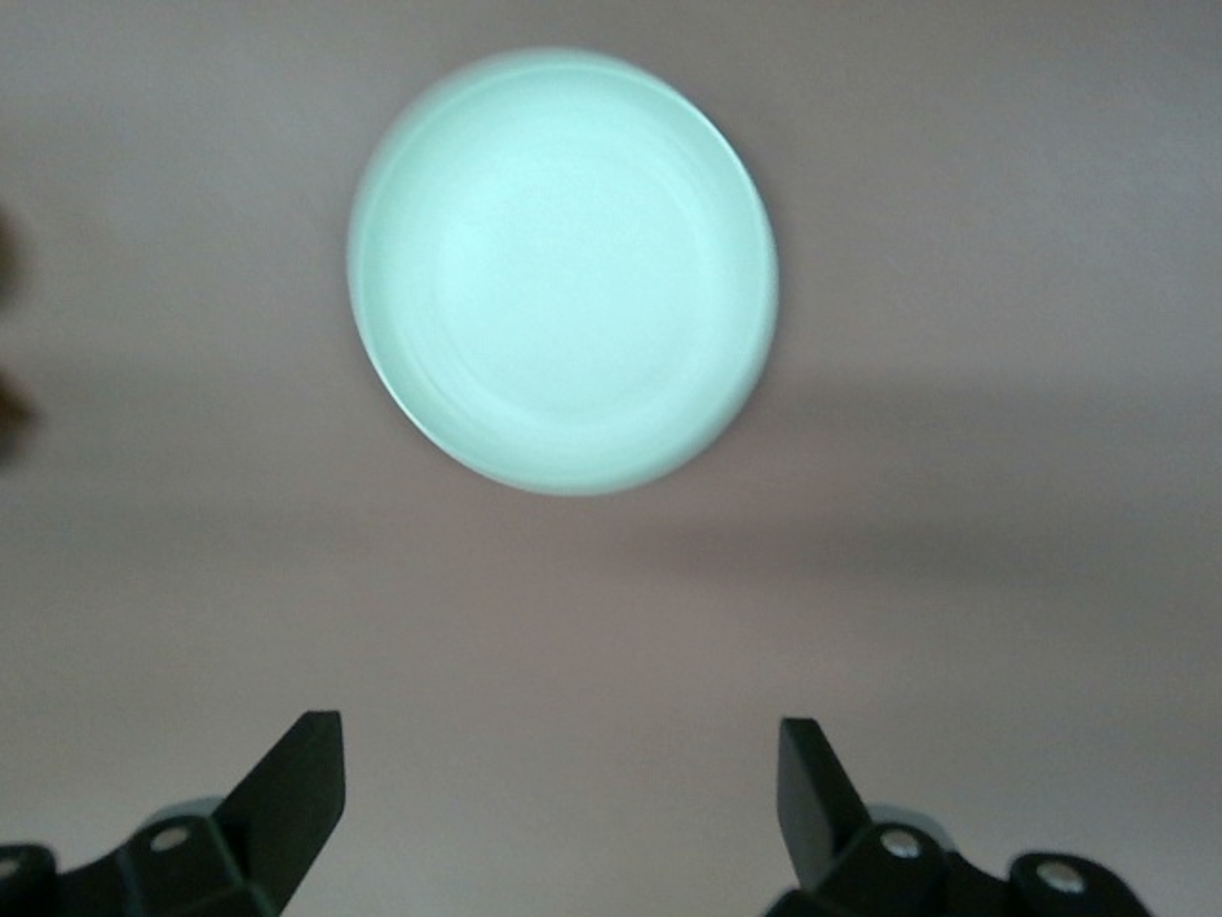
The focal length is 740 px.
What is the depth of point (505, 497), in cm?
45.7
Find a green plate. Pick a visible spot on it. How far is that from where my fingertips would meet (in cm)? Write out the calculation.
Where the fingertips would meet: at (567, 730), depth: about 16.4 cm
Green plate: at (562, 253), depth: about 41.5 cm
Forward = object depth - fingertip depth = 41.5 - 16.4 = 25.1 cm
Right of the fingertips: about -1.9 cm
Down from the fingertips: about -17.7 cm
Distance = sqrt(forward^2 + right^2 + down^2) = sqrt(25.1^2 + (-1.9)^2 + (-17.7)^2) = 30.8 cm
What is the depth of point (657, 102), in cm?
37.9
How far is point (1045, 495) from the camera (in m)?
0.438
